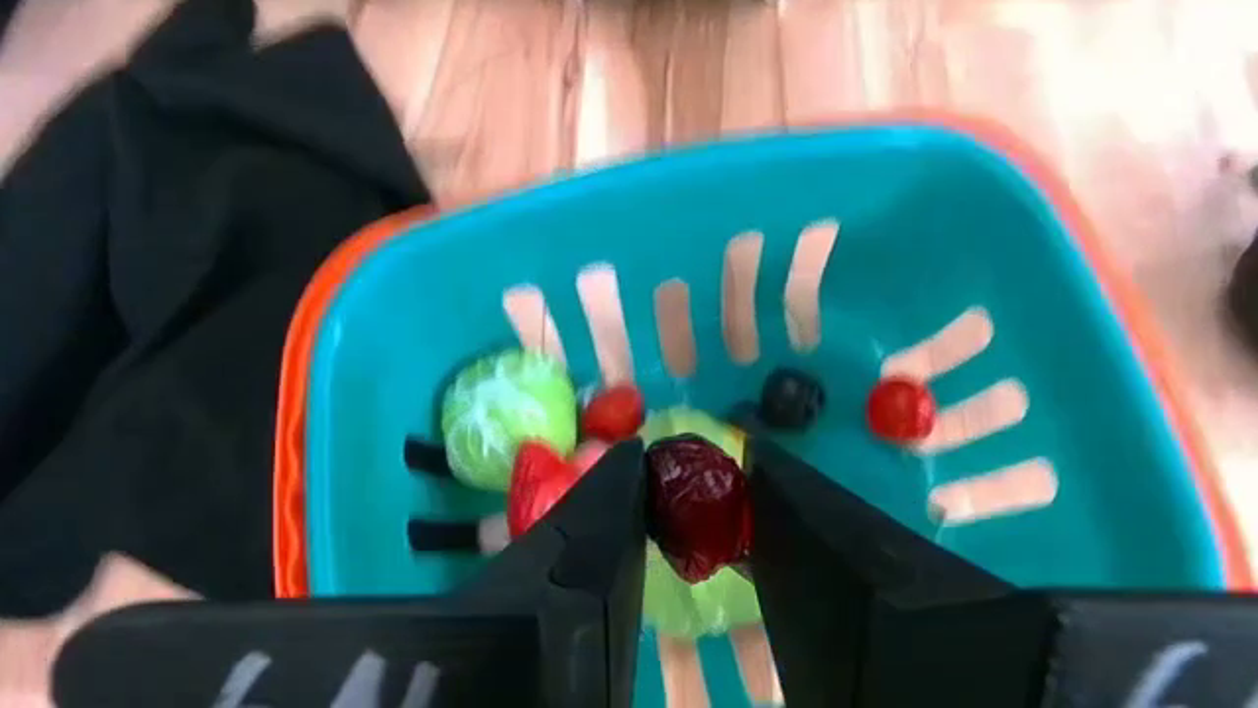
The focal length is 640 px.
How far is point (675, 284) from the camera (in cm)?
23.4
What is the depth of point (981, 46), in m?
0.314
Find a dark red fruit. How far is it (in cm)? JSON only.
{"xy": [696, 482], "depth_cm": 9.4}
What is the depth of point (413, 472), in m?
0.216
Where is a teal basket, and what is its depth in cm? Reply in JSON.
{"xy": [958, 295], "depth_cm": 22.1}
